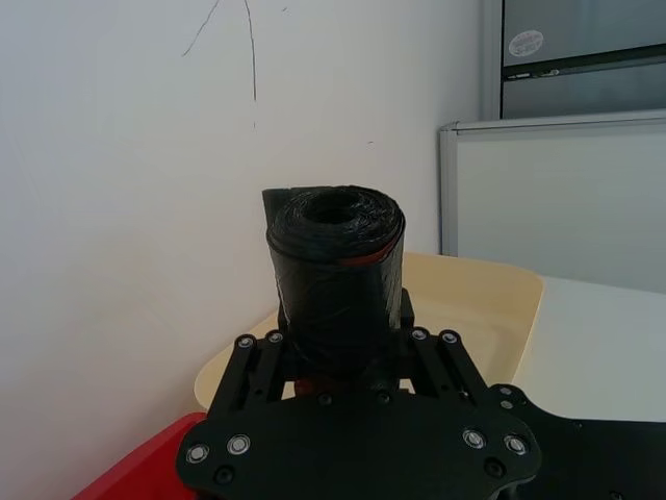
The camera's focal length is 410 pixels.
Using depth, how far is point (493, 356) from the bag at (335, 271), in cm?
37.5
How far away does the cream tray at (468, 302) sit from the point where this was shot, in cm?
50.6
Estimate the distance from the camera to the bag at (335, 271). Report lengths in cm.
12.0
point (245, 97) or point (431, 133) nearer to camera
point (245, 97)
